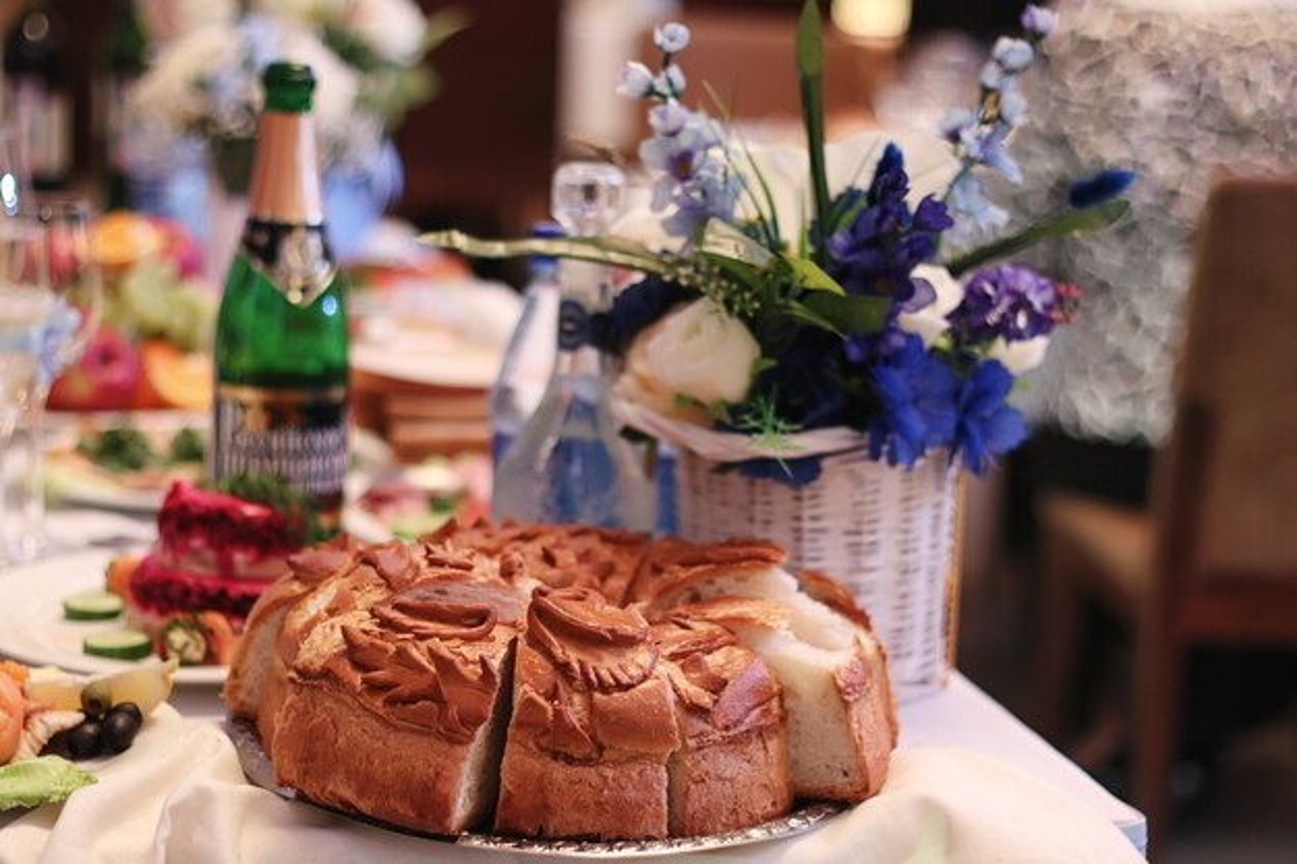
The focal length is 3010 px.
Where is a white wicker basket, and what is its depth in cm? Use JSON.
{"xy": [854, 543], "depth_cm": 158.5}
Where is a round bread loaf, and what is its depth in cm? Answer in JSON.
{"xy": [560, 686], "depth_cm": 131.4}
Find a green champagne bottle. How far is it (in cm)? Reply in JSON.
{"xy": [282, 315], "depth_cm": 178.2}
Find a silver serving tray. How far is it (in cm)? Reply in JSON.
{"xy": [541, 846], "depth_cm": 129.5}
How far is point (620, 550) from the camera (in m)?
1.519
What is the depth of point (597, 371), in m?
1.689
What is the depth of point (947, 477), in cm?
161.6
